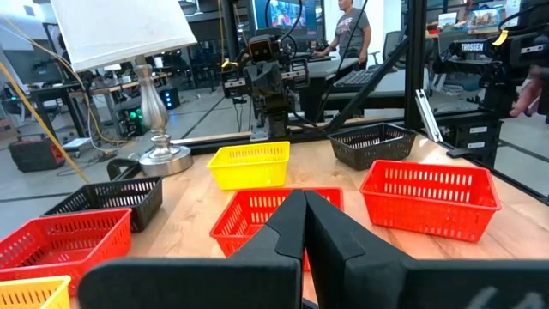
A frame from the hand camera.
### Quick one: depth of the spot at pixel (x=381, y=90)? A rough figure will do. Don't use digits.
Ninety-three centimetres.

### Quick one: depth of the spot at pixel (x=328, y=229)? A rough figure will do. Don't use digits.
Seven centimetres.

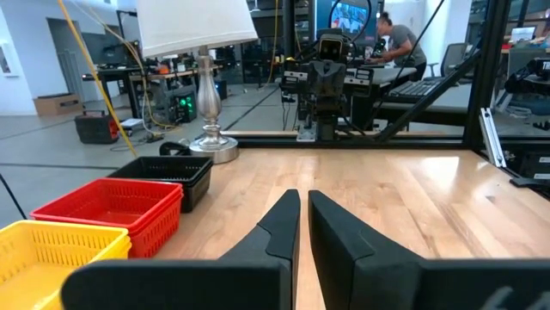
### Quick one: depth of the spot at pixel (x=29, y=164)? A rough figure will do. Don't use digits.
Two hundred ninety-six centimetres.

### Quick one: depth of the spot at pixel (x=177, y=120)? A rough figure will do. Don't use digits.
Four hundred four centimetres.

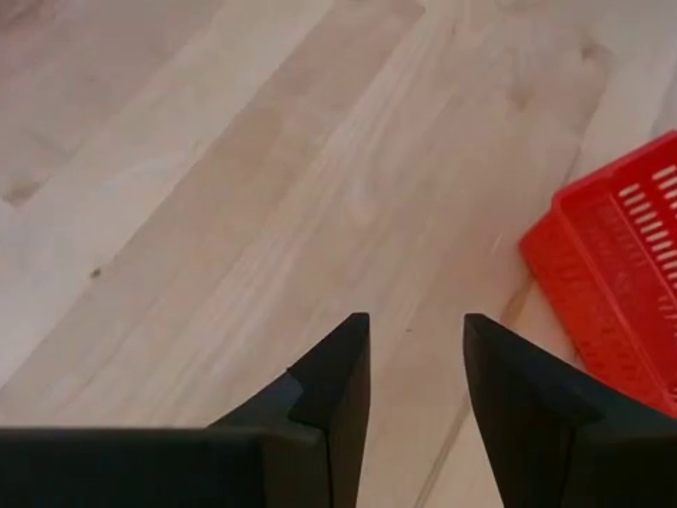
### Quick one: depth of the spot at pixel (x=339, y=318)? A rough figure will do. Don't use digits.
Twenty-four centimetres.

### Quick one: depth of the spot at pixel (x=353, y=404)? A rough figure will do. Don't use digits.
Eight centimetres.

